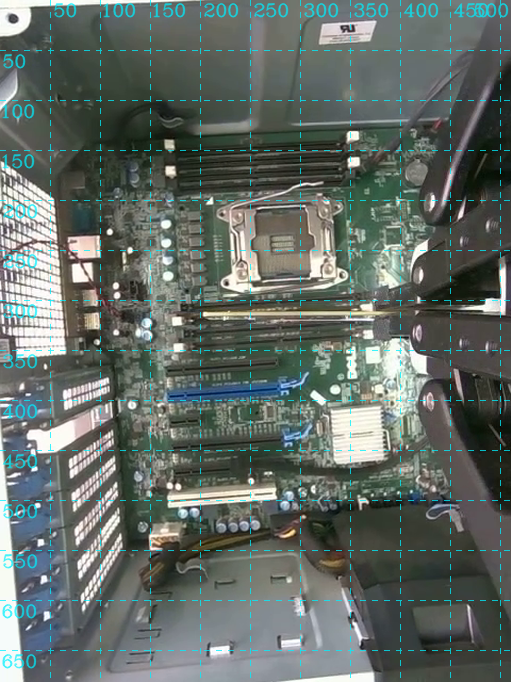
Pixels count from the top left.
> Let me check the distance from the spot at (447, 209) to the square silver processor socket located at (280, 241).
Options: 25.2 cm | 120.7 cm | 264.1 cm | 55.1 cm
25.2 cm
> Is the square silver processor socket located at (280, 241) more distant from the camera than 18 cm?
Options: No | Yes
Yes
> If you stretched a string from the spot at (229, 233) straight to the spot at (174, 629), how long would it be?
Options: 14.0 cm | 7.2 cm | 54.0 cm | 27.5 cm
27.5 cm
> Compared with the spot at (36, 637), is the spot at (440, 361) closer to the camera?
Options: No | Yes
Yes
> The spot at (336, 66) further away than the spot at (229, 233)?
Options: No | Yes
No
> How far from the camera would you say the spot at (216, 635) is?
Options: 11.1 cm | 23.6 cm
23.6 cm
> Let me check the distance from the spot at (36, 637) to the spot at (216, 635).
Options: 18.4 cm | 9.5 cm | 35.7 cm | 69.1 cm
9.5 cm
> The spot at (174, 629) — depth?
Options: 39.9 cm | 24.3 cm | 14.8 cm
24.3 cm
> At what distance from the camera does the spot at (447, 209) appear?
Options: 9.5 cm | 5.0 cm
9.5 cm
